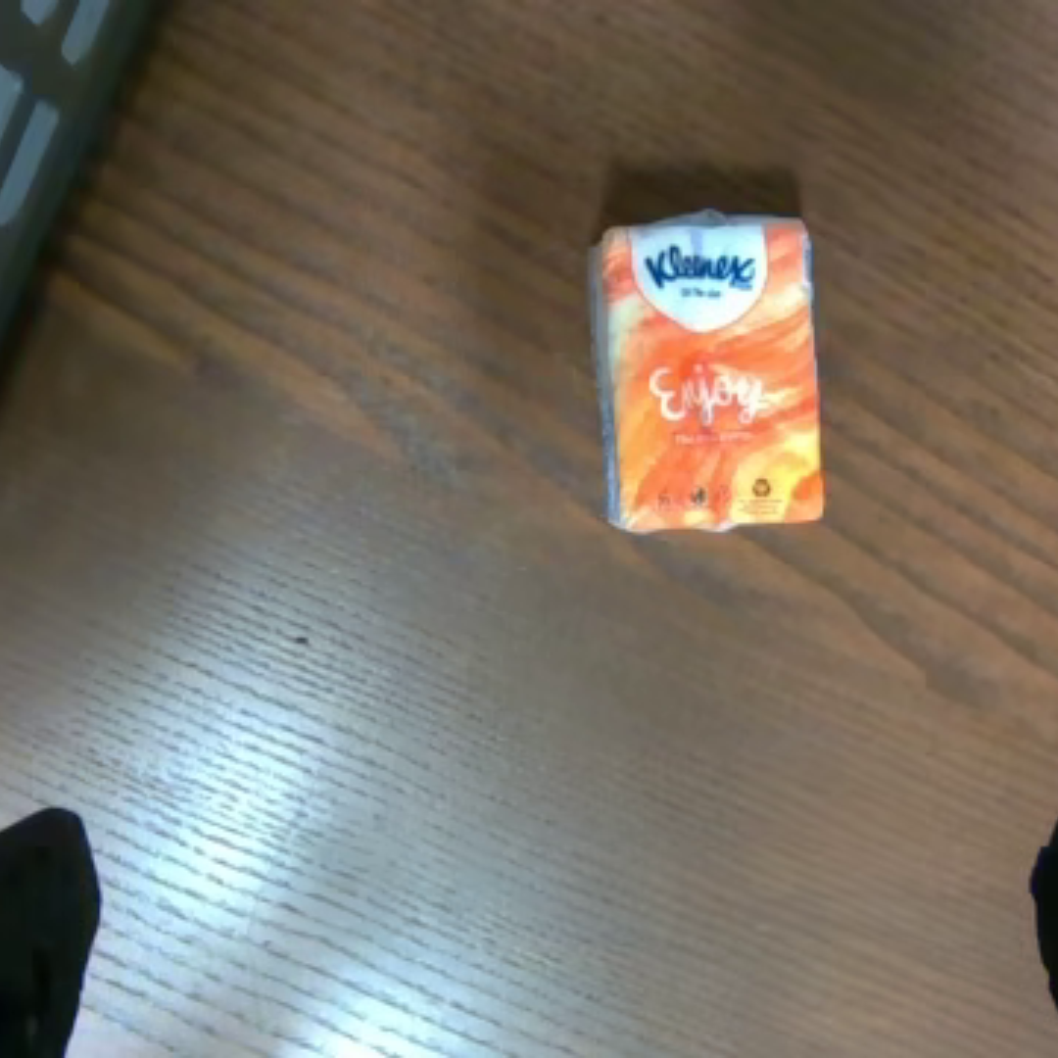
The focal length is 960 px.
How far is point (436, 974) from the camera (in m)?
0.270
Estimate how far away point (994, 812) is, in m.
0.279
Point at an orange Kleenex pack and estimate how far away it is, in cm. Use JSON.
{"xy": [703, 277], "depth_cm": 22.9}
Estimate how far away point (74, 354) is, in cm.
24.5
